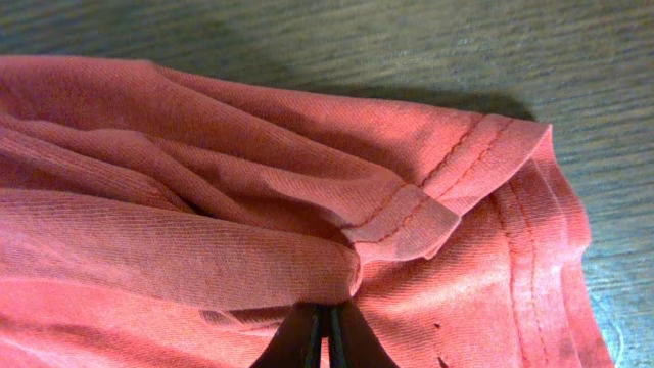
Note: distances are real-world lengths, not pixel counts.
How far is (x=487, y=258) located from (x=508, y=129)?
1.42 inches

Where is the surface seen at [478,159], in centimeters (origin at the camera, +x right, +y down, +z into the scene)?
(4.1, -0.6, 8.8)

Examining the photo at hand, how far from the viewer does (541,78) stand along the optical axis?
9.3 cm

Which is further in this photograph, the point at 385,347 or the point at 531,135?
the point at 385,347

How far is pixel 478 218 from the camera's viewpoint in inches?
3.65

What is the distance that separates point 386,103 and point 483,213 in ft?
0.13

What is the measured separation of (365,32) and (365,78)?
13 millimetres

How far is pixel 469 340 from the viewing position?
0.10 metres

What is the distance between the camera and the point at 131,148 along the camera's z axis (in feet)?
0.31

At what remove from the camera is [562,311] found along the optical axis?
0.325ft

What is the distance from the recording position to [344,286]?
3.41 inches

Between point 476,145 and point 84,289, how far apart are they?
129 millimetres

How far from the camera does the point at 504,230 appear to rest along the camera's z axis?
0.301 ft

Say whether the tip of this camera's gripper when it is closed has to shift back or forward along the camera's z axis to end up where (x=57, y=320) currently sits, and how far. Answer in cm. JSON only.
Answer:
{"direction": "forward", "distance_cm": 2.1}

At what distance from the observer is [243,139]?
95mm

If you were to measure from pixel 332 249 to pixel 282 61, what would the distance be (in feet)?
0.18

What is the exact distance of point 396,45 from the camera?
0.10 metres

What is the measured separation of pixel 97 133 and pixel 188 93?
0.100 feet

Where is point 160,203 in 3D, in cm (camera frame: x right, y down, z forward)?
(-4.7, 0.6, 9.6)

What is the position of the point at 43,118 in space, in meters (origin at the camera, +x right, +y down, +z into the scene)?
(-0.085, -0.020, 0.100)

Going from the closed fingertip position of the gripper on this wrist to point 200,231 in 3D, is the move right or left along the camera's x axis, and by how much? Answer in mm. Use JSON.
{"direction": "left", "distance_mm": 34}

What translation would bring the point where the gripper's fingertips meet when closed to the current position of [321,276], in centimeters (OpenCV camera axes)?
(-0.1, -1.0, -0.8)

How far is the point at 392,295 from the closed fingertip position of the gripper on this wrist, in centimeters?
2.1
